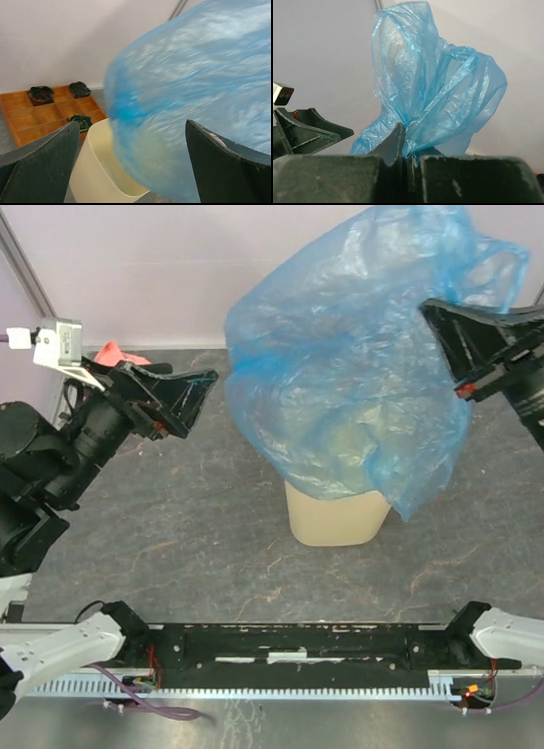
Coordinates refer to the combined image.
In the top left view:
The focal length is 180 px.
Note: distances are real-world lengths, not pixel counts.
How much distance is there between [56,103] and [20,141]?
0.191 metres

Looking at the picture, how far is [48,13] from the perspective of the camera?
23.19 inches

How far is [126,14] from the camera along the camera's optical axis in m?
0.767

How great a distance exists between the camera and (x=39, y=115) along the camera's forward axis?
0.682 m

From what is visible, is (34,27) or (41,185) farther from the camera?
(34,27)

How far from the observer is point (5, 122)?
619 millimetres

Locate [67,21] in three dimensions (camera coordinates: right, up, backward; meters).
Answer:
(-0.241, 0.284, -0.642)

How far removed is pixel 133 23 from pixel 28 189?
2.745ft

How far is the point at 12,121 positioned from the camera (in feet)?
2.048

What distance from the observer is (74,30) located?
682 millimetres

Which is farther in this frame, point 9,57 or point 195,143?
point 9,57

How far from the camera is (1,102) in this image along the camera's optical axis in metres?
0.622

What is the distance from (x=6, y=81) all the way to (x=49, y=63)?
166mm

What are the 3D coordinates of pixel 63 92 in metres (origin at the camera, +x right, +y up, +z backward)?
(-0.315, 0.038, -0.797)

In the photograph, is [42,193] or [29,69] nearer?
[42,193]

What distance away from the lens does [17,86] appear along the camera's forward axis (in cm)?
71.1

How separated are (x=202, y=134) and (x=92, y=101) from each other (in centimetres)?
75.8
